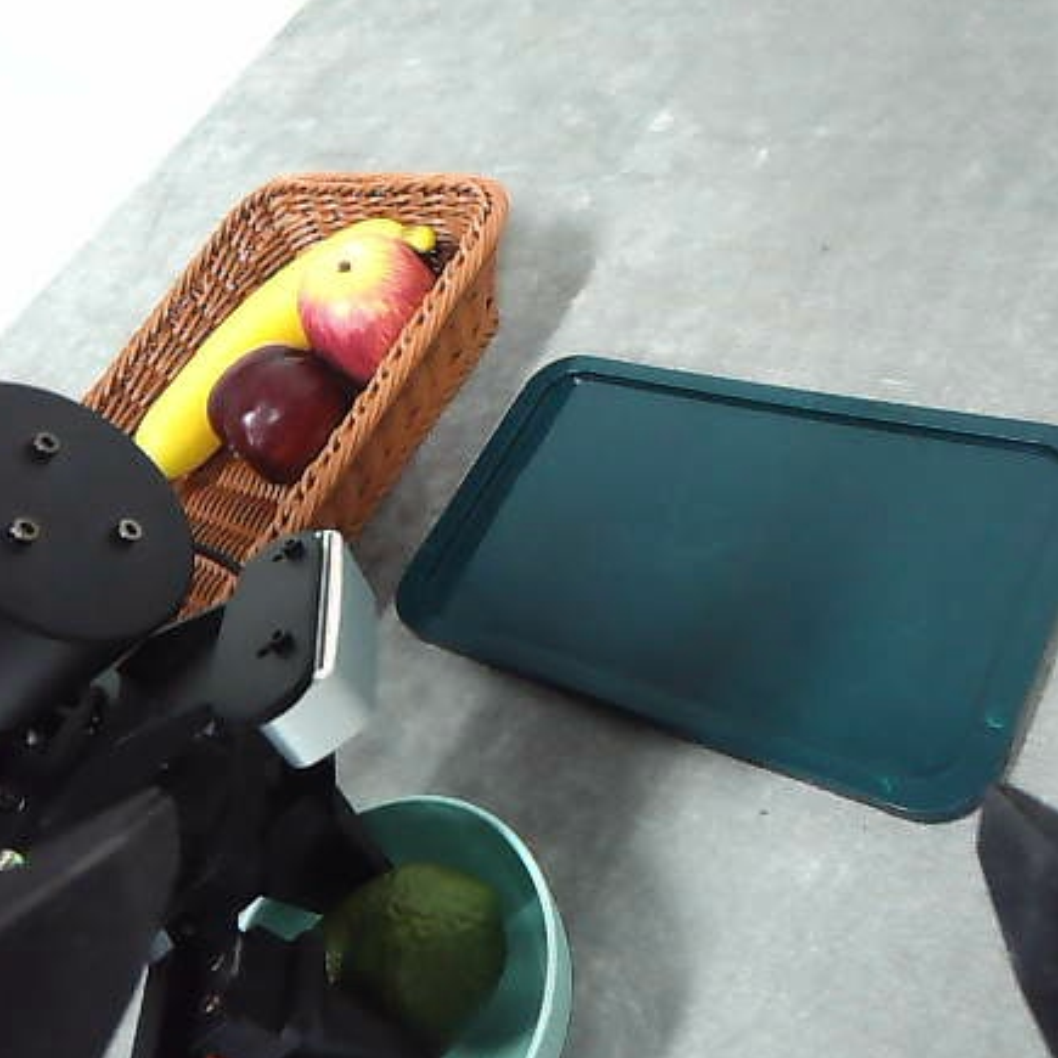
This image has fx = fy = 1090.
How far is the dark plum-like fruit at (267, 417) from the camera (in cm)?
52.4
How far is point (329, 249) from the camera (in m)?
0.548
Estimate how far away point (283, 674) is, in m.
0.247
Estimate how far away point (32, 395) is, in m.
0.234
